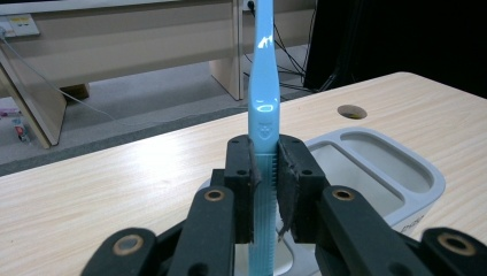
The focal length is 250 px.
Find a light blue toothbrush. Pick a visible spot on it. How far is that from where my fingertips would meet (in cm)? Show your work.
Where the fingertips would meet: at (264, 154), depth ≈ 11.4 cm
Light blue toothbrush: at (264, 94), depth ≈ 8.7 cm
Ahead = object depth − fingertip depth = 8.7 − 11.4 = -2.7 cm
Right of the fingertips ≈ -0.2 cm
Down from the fingertips ≈ -2.3 cm
Straight-line distance = √(ahead² + right² + down²) = √((-2.7)² + (-0.2)² + (-2.3)²) = 3.6 cm
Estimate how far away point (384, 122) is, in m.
0.421
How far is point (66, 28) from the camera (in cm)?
114.9
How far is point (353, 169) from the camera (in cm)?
18.0
